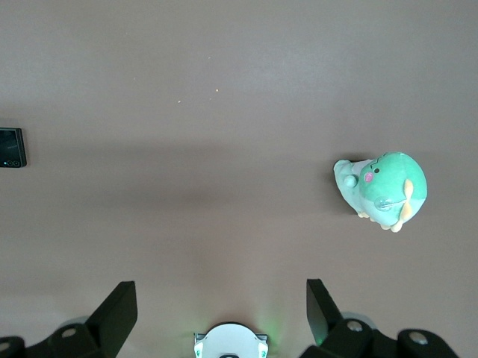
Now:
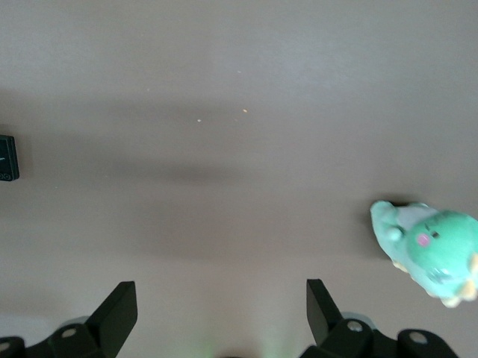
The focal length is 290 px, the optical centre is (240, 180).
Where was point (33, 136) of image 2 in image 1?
[38, 127]
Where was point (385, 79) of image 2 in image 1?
[330, 54]
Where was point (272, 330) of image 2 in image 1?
[261, 291]
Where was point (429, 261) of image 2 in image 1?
[374, 192]
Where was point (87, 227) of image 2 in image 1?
[88, 205]
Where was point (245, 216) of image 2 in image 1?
[225, 184]
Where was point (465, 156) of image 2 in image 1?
[406, 114]
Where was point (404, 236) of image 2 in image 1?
[357, 181]
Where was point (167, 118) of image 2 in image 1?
[152, 102]
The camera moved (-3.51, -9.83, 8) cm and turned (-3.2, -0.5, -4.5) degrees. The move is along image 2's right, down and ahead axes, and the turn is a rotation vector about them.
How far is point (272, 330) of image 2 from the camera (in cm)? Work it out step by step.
Match in image 1: (261, 291)
Lens distortion: small
Corrected for the turn = (261, 291) rotated by (3.2, 0.5, 4.5) degrees = (255, 274)
Disparity in y = 274 - 330 = -56 px
Pixels from centre = 274 - 180 = 94 px
Depth = (focal length × move down - pixels from centre × move ahead) / disparity = (290 × (-9.83) - 94 × 8) / (-56) = (-2850.7 - 752) / (-56) = -3602.7 / (-56) = 64.3 cm
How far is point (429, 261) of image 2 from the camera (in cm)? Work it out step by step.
Match in image 1: (374, 192)
Lens distortion: small
Corrected for the turn = (374, 192) rotated by (3.2, 0.5, 4.5) degrees = (376, 186)
Disparity in y = 186 - 261 = -75 px
Pixels from centre = 186 - 180 = 6 px
Depth = (focal length × move down - pixels from centre × move ahead) / disparity = (290 × (-9.83) - 6 × 8) / (-75) = (-2850.7 - 48) / (-75) = -2898.7 / (-75) = 38.6 cm
